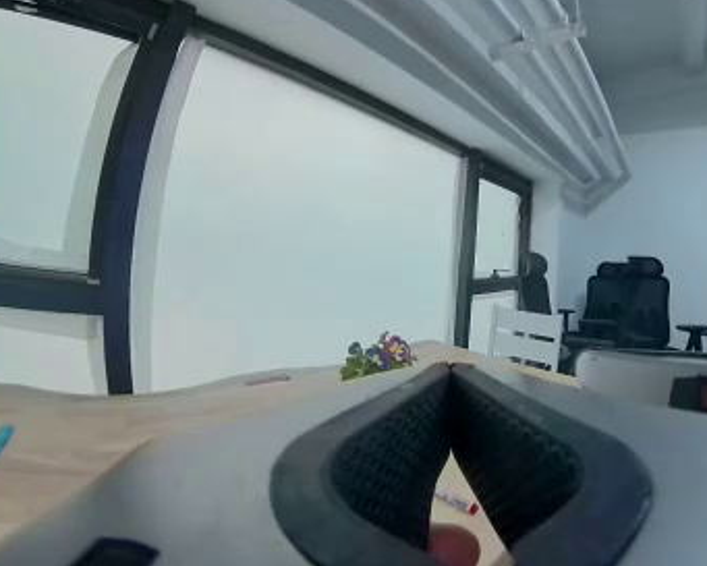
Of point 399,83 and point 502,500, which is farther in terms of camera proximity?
point 399,83

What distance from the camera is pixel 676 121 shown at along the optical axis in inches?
67.22

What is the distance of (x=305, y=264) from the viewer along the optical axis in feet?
4.164

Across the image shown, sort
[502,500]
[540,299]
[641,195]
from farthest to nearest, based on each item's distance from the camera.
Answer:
[641,195] → [540,299] → [502,500]

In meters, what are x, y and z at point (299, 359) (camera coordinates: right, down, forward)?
(-0.220, 0.309, 1.314)

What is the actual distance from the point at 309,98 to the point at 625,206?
3.041 m

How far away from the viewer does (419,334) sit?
5.620ft

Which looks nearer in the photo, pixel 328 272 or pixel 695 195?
pixel 328 272

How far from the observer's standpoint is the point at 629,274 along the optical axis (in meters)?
1.884

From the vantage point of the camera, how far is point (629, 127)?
6.931ft

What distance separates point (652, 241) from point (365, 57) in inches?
118.94

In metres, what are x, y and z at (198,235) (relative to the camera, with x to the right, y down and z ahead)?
(-0.516, -0.140, 1.029)

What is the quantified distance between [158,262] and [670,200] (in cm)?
370.5

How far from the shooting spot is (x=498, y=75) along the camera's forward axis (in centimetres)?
117.4

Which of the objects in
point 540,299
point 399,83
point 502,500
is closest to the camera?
point 502,500

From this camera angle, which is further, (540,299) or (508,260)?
(508,260)

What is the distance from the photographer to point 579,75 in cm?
97.0

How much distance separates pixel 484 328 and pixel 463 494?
179.6 cm

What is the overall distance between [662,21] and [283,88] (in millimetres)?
3202

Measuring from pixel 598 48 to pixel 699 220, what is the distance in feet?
6.663

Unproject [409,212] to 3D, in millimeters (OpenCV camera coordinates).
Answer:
(277, -356, 1546)

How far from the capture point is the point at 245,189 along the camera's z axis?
1087 mm

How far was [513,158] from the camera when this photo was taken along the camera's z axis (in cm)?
172.0
